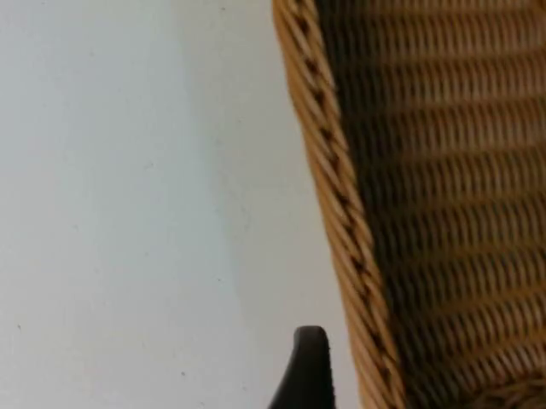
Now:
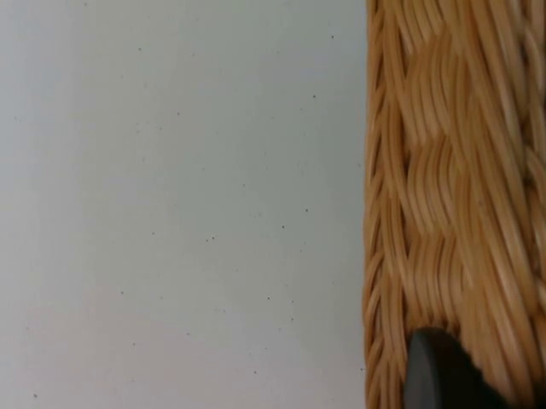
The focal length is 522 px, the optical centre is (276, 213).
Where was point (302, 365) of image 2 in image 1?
[259, 260]
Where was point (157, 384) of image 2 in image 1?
[122, 296]
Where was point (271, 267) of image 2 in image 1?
[212, 177]
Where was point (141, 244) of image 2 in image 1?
[82, 176]
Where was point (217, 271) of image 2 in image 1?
[159, 189]
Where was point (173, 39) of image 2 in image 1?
out of view
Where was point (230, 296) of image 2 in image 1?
[177, 210]
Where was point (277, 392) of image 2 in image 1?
[238, 288]
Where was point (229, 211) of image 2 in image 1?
[161, 132]
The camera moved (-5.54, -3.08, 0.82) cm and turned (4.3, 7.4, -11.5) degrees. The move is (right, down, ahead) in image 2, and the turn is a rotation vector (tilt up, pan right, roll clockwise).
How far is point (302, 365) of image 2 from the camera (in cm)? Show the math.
In image 1: (259, 260)
Lens distortion: small
Corrected for the turn = (259, 260) rotated by (-4.3, -7.4, 11.5) degrees = (177, 289)
Shift in x = 177 - 302 = -125 px
Pixels from centre = 177 - 276 = -99 px
Depth = (focal length * move right - pixels from centre * move ahead) / shift = (522 * (-5.54) - (-99) * 0.82) / (-125) = (-2891.88 - (-81.18)) / (-125) = -2810.7 / (-125) = 22.5 cm
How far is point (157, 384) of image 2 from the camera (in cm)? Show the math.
In image 1: (122, 296)
Lens distortion: small
Corrected for the turn = (122, 296) rotated by (-4.3, -7.4, 11.5) degrees = (24, 300)
Shift in x = 24 - 157 = -133 px
Pixels from centre = 24 - 276 = -252 px
Depth = (focal length * move right - pixels from centre * move ahead) / shift = (522 * (-5.54) - (-252) * 0.82) / (-133) = (-2891.88 - (-206.64)) / (-133) = -2685.24 / (-133) = 20.2 cm
